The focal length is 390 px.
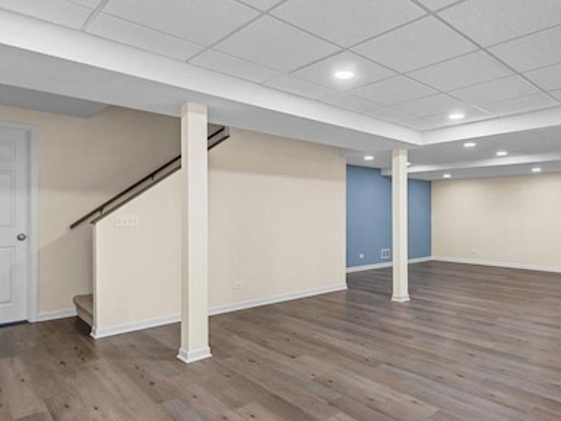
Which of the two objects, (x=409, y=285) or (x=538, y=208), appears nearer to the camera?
(x=409, y=285)

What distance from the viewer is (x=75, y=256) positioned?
17.9ft

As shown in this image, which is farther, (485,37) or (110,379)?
(110,379)

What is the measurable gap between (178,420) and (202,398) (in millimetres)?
312

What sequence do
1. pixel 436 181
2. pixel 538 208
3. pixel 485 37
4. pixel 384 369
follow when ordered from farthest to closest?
pixel 436 181, pixel 538 208, pixel 384 369, pixel 485 37

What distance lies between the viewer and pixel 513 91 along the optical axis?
3.82 meters

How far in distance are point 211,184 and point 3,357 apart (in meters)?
2.83

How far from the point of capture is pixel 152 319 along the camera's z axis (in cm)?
484

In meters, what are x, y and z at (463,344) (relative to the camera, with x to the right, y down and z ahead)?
(1.93, 1.41, 3.84)

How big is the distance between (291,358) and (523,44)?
3.26 m

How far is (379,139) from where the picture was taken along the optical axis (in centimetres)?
552

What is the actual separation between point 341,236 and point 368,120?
8.52 feet

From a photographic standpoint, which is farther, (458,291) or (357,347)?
(458,291)

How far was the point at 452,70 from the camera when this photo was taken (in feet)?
11.0

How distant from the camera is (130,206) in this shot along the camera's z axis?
4696 millimetres

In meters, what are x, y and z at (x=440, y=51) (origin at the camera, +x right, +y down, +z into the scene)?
(1.27, -1.24, 2.98)

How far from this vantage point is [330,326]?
4.65 m

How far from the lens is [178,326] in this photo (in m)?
4.81

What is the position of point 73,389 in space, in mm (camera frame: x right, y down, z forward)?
(-1547, 1371, 3128)

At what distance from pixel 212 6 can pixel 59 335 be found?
3.88 metres

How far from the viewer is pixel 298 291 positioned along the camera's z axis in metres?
6.38

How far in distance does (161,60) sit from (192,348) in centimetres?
253

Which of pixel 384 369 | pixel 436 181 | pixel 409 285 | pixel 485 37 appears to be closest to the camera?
pixel 485 37
